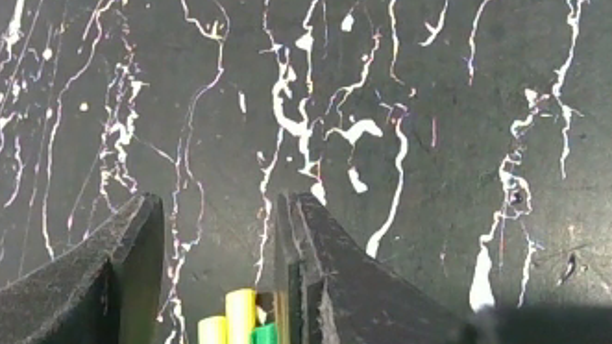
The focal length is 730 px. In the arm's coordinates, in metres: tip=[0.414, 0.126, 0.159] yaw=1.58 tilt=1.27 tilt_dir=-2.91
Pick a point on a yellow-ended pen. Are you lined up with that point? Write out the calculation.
Yellow-ended pen: at (211, 330)
Spot straight below the gripper: (450, 271)
Error right in the picture ≈ -0.100 m
Error up in the picture ≈ -0.017 m
Picture right, in the arm's axes = (cos(yaw), sin(yaw)) = (cos(1.58), sin(1.58)) = (-0.009, 1.000)
Picture up, in the arm's axes = (-sin(yaw), cos(yaw)) = (-1.000, -0.009)
Move = error right × picture right + error up × picture up = -0.100 × (-0.009, 1.000) + (-0.017) × (-1.000, -0.009) = (0.018, -0.100) m
New position = tip + move = (0.414, 0.126) + (0.018, -0.100) = (0.432, 0.026) m
Distance to move = √(0.018² + (-0.100)²) = 0.102 m
Lined up (within 0.02 m)? 0.102 ≥ 0.02, so no
